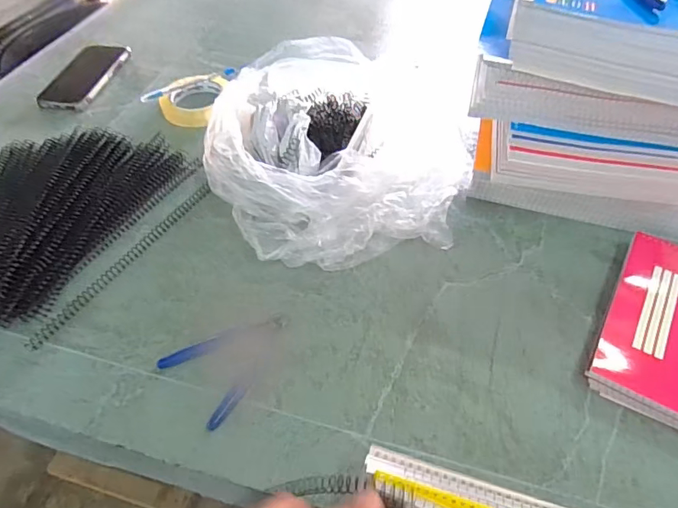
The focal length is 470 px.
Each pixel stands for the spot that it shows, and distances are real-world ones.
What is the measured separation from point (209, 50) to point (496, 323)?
0.69 metres

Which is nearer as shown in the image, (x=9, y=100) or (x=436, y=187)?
(x=436, y=187)

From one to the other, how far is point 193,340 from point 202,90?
0.45 metres

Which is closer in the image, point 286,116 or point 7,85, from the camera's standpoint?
point 286,116

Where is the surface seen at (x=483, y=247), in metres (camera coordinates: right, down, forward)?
(0.165, -0.007, 0.533)

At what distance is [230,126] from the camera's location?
53.4 cm

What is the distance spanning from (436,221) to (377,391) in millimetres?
192

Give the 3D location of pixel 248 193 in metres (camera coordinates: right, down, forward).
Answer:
(-0.101, -0.068, 0.538)

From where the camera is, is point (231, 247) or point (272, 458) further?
point (231, 247)

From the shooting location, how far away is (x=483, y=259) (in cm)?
52.2

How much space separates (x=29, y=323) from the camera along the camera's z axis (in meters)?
0.48

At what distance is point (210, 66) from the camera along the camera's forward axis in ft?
2.71

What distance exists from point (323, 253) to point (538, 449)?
0.27 m

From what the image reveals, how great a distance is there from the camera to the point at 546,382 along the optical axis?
424 millimetres

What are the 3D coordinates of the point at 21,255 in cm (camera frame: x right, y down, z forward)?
(-32.8, 0.2, 50.2)

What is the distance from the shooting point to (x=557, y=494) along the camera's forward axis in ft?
1.21

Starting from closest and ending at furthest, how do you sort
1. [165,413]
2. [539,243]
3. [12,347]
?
[165,413] → [12,347] → [539,243]

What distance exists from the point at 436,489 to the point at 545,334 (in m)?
0.21

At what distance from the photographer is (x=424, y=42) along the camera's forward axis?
2.787ft

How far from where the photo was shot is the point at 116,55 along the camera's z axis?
32.02 inches

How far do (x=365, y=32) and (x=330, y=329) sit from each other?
674 mm

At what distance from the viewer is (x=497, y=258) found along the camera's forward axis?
52.1 cm

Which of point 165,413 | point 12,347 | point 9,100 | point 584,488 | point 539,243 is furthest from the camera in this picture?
point 9,100
